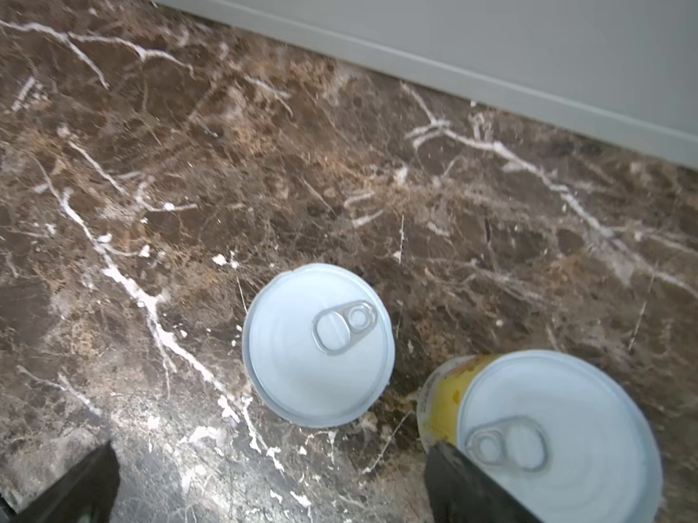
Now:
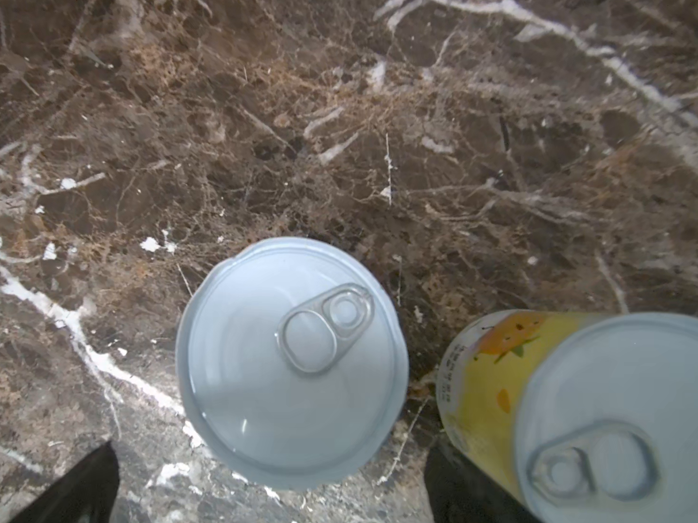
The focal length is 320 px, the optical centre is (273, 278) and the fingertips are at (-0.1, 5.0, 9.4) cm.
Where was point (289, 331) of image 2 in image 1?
[320, 323]
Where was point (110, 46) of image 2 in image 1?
[218, 122]
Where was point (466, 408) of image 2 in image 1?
[434, 414]
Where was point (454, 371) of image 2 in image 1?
[431, 389]
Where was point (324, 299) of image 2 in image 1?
[346, 308]
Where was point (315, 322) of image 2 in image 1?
[337, 321]
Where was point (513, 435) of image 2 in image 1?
[457, 417]
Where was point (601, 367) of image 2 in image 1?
[519, 381]
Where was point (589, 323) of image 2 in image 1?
[516, 352]
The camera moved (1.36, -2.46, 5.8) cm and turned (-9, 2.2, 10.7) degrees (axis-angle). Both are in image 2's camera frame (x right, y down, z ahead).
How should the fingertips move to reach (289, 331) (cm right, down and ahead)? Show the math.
Same point in image 1: (320, 323)
Lens distortion: small
With the camera's turn undone = (320, 323) rotated by (9, -2.2, -10.7) degrees = (310, 264)
Shift in y = 264 - 331 = -67 px
Pixels from centre = 264 - 278 = -14 px
Depth = (focal length × move down - pixels from centre × move ahead) / shift = (320 × (-2.46) - (-14) × 5.8) / (-67) = (-787.2 - (-81.2)) / (-67) = -706 / (-67) = 10.5 cm
Right of the camera = (x - centre x) × depth / focal length = (289 - 273) × 10.5 / 320 = 0.5 cm
Down from the camera = (y - centre y) × depth / focal length = (331 - 278) × 10.5 / 320 = 1.7 cm
Offset = (right, down, depth) - fingertips = (0.5, 1.7, 10.5) - (-0.1, 5.0, 9.4) = (0.6, -3.3, 1.1) cm
Between the fingers? no
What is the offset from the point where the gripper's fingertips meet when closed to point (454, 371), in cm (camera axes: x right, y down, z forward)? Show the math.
Same point in image 1: (431, 389)
Lens distortion: small
With the camera's turn undone = (431, 389) rotated by (9, -2.2, -10.7) degrees = (423, 306)
Shift in y = 306 - 371 = -65 px
Pixels from centre = 306 - 278 = 28 px
Depth = (focal length × move down - pixels from centre × move ahead) / shift = (320 × (-2.46) - 28 × 5.8) / (-65) = (-787.2 - 162.4) / (-65) = -949.6 / (-65) = 14.6 cm
Right of the camera ≈ 8.3 cm
Down from the camera ≈ 4.0 cm
Offset = (right, down, depth) - fingertips = (8.3, 4.0, 14.6) - (-0.1, 5.0, 9.4) = (8.4, -1.0, 5.2) cm
Between the fingers? no
